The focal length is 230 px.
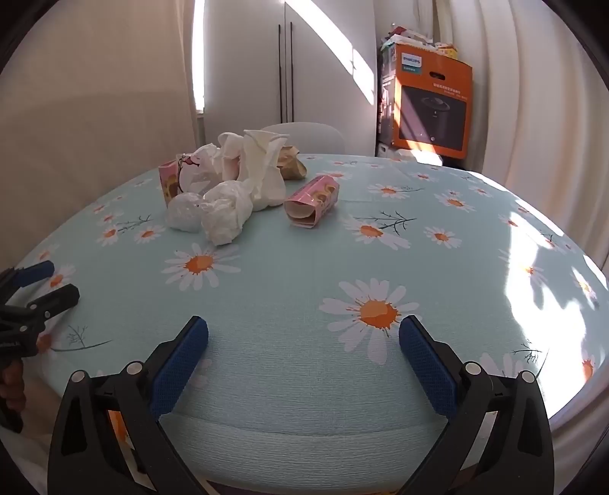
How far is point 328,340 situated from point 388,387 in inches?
1.55

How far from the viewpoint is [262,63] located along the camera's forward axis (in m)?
0.94

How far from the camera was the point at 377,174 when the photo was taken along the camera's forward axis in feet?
1.25

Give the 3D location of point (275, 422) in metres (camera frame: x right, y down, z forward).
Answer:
(-0.010, 0.069, 0.078)

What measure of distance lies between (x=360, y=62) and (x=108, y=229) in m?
1.34

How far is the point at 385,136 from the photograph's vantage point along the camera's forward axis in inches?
40.79

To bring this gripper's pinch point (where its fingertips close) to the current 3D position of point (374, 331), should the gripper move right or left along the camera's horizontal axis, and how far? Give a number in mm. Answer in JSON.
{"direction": "right", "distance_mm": 39}

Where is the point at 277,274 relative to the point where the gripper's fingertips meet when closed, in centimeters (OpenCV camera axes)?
(-1.6, -2.3, 3.1)

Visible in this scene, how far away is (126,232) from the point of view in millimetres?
225

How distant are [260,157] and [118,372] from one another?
0.24 m

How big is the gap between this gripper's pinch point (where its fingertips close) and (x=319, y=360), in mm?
30

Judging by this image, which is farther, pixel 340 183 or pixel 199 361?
pixel 340 183

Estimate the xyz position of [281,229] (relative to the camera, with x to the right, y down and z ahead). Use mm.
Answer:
(-16, -23, 214)

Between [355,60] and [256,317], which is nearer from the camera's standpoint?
[256,317]

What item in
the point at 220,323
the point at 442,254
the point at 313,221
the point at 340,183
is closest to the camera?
the point at 220,323

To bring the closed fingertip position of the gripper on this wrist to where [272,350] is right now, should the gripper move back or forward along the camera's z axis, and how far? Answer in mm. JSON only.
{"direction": "back", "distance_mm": 20}

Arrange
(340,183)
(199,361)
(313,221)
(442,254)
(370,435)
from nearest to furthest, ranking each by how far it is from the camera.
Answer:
(370,435) → (199,361) → (442,254) → (313,221) → (340,183)

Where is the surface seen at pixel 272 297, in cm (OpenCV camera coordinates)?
(-1.6, 2.6, 14.1)

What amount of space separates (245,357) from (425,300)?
11.3cm

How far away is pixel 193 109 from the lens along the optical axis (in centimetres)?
99.4

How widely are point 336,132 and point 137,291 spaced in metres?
0.92

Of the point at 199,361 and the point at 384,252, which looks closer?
the point at 199,361

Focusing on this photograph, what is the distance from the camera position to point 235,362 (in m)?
0.10

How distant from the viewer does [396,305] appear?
0.434ft

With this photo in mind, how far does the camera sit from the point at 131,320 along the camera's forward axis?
12.0 cm

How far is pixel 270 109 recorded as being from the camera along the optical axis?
3.619 feet

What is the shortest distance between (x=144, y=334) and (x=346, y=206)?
0.23 meters
